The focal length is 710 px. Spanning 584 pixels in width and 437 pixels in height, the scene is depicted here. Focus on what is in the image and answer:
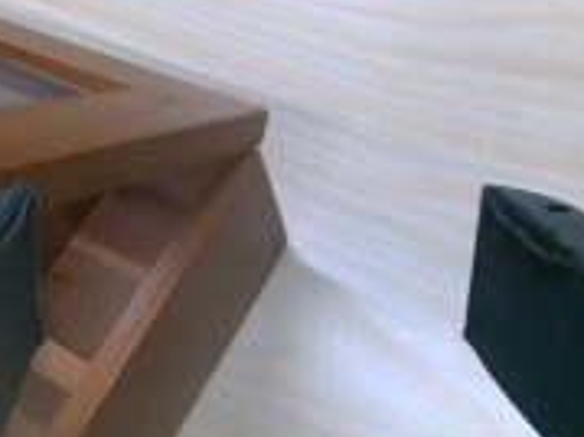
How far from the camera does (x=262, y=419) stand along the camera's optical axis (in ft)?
0.628

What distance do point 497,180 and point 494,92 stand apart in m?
0.032

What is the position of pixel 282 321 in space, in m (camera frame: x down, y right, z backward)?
(0.029, -0.003, -0.203)

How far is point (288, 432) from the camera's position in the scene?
18.9cm

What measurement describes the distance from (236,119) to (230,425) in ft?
0.271

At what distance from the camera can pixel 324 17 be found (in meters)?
0.253

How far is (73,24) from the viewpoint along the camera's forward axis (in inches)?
10.69

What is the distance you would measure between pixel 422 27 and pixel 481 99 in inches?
1.38

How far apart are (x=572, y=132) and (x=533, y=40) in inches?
1.42

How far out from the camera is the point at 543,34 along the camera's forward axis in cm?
23.6

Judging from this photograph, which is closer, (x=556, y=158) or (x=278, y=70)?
(x=556, y=158)

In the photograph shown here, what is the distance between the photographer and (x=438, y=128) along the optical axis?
22.5 cm

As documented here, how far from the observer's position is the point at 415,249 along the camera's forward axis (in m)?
0.208

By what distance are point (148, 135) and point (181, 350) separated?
0.060 metres

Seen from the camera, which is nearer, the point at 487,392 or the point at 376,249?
the point at 487,392

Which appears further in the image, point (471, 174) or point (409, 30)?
point (409, 30)

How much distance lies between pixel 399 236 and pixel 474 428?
5.5cm

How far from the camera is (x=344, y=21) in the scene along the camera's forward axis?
25.1 centimetres

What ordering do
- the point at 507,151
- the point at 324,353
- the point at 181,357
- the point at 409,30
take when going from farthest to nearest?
the point at 409,30 → the point at 507,151 → the point at 324,353 → the point at 181,357

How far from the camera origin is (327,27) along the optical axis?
251 mm

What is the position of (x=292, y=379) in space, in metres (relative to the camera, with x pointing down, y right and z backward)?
(0.043, -0.001, -0.195)

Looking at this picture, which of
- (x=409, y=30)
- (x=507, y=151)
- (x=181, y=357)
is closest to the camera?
(x=181, y=357)

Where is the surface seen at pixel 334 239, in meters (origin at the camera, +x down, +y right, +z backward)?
(0.006, 0.012, -0.213)
